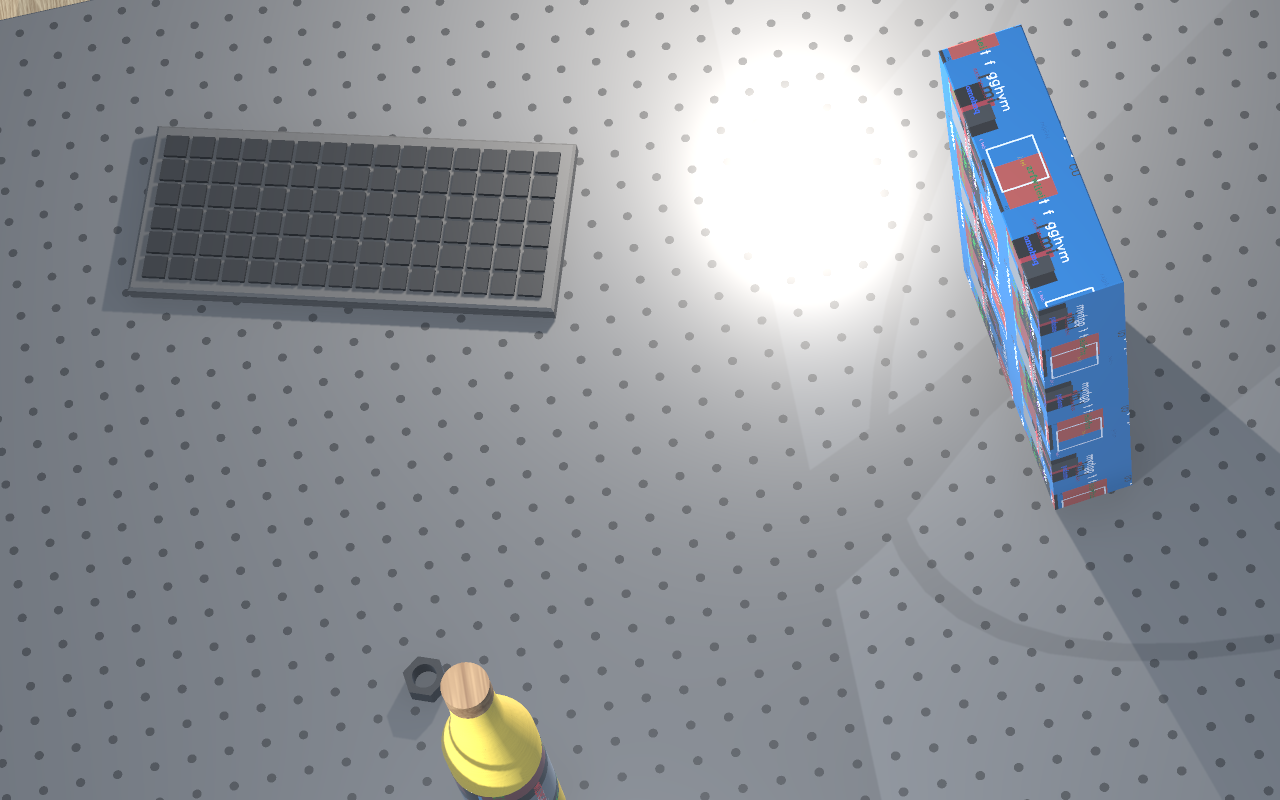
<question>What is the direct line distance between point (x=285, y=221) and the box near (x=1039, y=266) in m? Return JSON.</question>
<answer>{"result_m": 0.63}</answer>
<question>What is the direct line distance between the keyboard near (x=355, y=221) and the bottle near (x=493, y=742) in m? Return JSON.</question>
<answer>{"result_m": 0.49}</answer>
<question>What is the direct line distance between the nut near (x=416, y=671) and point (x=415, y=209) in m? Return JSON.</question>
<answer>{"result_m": 0.34}</answer>
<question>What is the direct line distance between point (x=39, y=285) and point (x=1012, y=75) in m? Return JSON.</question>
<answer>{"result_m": 0.76}</answer>
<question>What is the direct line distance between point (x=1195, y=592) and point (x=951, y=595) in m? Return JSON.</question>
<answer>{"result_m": 0.16}</answer>
